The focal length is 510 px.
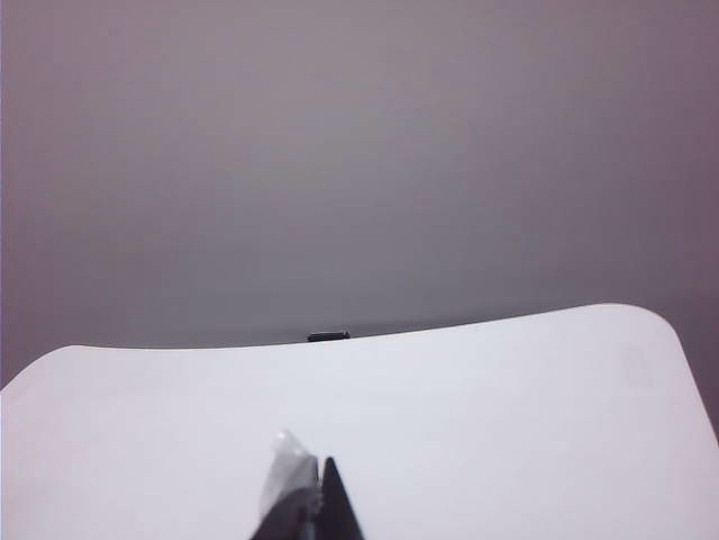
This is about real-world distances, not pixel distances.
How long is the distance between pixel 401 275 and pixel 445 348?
37.5 centimetres

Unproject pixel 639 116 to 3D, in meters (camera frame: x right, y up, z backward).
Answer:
(0.326, 0.181, -0.611)

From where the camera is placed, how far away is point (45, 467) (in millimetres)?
487

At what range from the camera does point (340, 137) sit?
0.714 m

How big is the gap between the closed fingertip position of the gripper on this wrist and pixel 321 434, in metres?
0.343

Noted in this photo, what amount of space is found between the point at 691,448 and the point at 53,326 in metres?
1.211

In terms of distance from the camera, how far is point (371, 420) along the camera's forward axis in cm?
42.1

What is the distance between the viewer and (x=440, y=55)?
2.030 feet

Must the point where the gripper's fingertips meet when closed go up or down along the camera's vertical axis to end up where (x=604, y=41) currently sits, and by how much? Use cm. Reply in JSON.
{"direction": "up", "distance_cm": 29.1}

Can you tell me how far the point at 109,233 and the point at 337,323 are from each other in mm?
452

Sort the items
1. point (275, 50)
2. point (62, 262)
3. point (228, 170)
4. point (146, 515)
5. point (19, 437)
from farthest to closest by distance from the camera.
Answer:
1. point (62, 262)
2. point (228, 170)
3. point (275, 50)
4. point (19, 437)
5. point (146, 515)

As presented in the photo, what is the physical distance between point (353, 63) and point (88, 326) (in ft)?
2.792

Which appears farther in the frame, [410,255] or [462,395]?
[410,255]

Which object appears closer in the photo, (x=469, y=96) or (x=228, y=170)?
(x=469, y=96)

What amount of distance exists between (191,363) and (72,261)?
59.8cm

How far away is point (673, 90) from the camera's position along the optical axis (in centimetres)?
58.7

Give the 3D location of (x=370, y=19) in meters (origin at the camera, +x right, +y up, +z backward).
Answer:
(0.005, 0.296, -0.612)

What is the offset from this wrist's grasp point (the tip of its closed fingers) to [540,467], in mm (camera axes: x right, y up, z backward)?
(126, -96, -247)

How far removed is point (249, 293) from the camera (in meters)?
0.953

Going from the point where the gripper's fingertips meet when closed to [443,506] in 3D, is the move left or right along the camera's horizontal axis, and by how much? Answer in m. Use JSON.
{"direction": "right", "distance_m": 0.060}

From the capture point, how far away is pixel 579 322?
1.467 ft

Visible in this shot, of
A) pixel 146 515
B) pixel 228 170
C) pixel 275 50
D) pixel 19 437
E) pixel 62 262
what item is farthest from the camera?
pixel 62 262

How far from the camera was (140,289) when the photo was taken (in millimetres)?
1024

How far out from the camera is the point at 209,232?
88.7 centimetres

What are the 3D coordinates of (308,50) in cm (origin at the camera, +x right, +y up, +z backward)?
(-7.3, 27.8, -65.3)

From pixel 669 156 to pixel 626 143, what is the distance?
5.4cm

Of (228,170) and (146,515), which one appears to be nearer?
(146,515)
